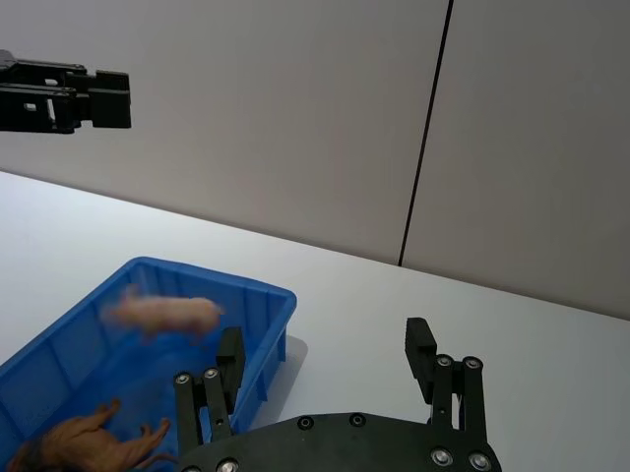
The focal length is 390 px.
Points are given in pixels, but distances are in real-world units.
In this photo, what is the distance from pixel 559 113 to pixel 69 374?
508 millimetres

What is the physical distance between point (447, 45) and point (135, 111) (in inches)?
16.71

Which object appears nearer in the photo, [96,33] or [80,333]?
[80,333]

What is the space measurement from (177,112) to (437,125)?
0.345m

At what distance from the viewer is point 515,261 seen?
46.9 cm

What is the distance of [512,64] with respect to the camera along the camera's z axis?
0.375 metres

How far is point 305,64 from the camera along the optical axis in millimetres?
446

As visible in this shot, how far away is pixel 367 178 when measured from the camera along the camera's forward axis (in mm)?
487

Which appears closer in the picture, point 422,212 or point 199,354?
point 199,354

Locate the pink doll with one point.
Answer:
(162, 315)

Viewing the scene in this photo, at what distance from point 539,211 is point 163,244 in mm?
475

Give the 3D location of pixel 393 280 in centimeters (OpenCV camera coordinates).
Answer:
(10.2, 5.6, 49.4)

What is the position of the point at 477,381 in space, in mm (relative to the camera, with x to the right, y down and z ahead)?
(62, 54, 144)

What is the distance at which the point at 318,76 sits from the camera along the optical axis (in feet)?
1.466

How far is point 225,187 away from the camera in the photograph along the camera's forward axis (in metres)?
0.565

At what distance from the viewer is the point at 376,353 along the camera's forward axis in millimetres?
396

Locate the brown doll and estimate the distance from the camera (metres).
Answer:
[94,445], 0.270 metres

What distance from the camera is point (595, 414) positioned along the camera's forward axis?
0.346m

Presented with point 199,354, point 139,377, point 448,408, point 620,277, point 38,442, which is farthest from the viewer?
point 620,277
